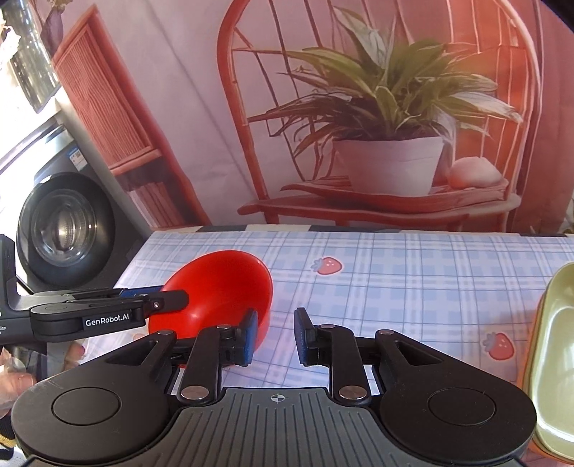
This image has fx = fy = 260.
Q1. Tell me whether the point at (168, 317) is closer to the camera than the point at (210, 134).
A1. Yes.

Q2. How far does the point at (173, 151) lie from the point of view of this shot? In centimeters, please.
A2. 39.8 centimetres.

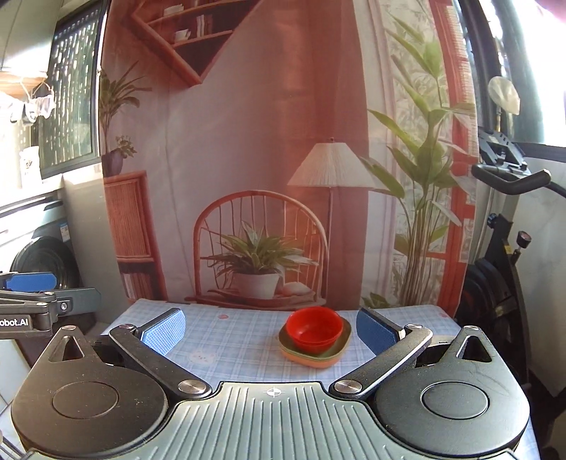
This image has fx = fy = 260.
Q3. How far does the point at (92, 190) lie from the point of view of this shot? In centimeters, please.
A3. 119.3 centimetres.

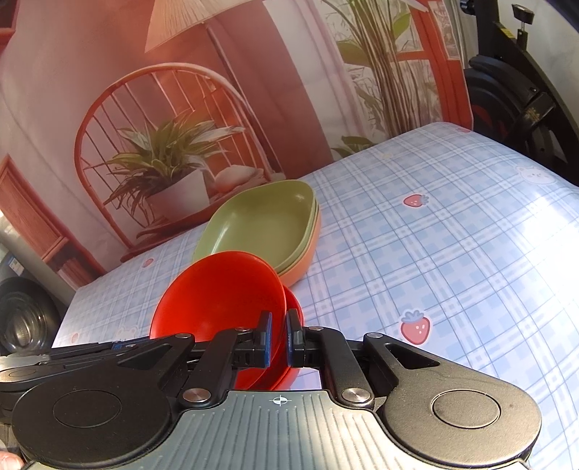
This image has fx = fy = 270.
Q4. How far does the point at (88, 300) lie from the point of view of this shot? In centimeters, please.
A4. 49.8 centimetres.

